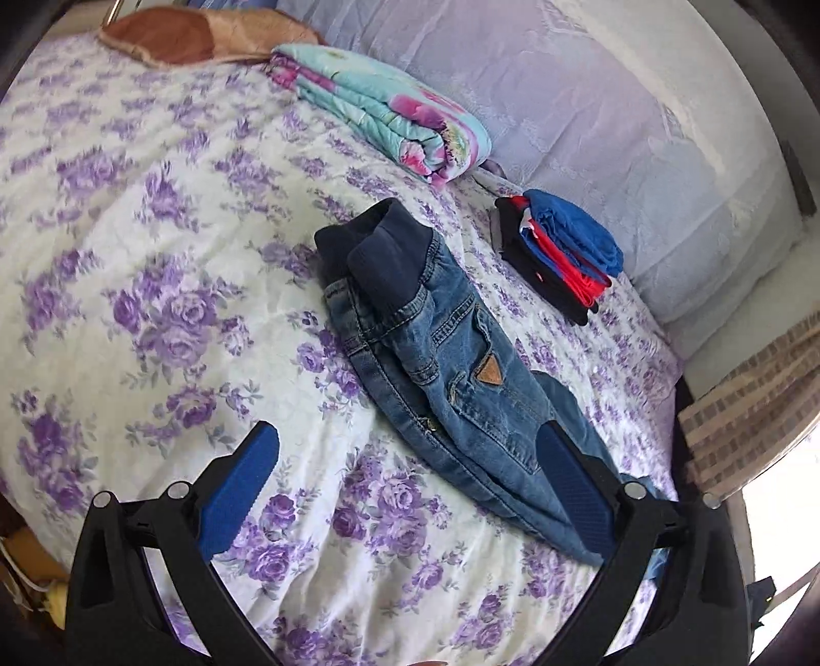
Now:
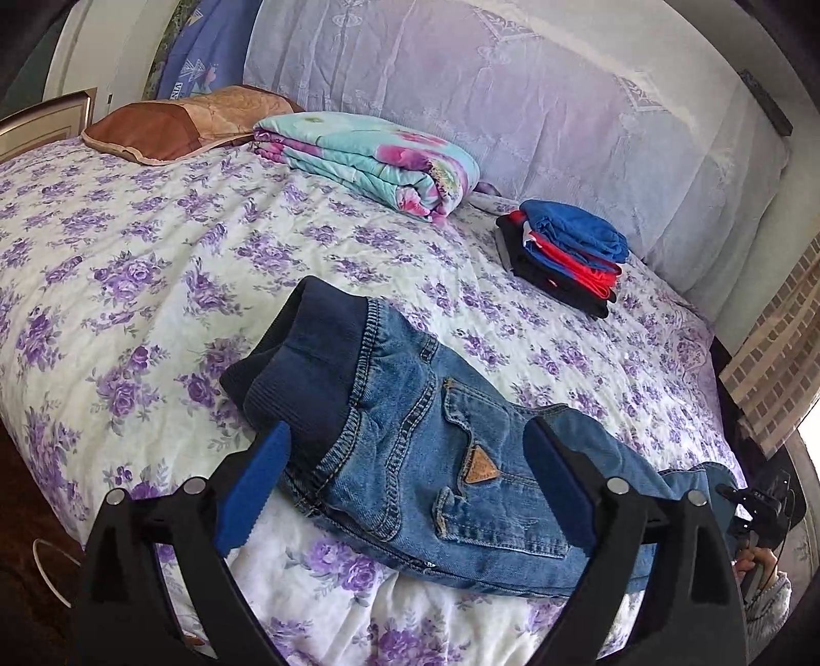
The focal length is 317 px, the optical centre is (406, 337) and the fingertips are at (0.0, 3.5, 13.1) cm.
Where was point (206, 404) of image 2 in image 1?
[130, 329]
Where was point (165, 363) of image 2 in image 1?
[95, 273]
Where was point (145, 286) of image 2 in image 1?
[104, 185]
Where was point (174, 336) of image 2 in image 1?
[114, 243]
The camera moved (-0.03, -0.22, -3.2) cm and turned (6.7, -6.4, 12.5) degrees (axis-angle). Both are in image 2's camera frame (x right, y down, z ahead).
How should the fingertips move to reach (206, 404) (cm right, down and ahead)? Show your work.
In image 1: (130, 329)
Lens distortion: too large to triangulate
Estimated depth ≈ 14.5 cm
Right of the camera ≈ -11.0 cm
Down from the camera ≈ 3.7 cm
Offset = (right, down, depth) - fingertips = (-11.0, 3.7, 14.5) - (0.0, 3.5, 13.1) = (-11.0, 0.2, 1.4) cm
Is that point where the fingertips would close? no
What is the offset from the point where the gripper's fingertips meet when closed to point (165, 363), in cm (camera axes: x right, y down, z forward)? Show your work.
In image 1: (95, 273)
Lens distortion: too large to triangulate
Estimated depth ≈ 14.1 cm
Right of the camera ≈ -13.8 cm
Down from the camera ≈ 1.5 cm
Offset = (right, down, depth) - fingertips = (-13.8, 1.5, 14.1) - (0.0, 3.5, 13.1) = (-13.8, -2.0, 1.0) cm
Is that point where the fingertips would close? no
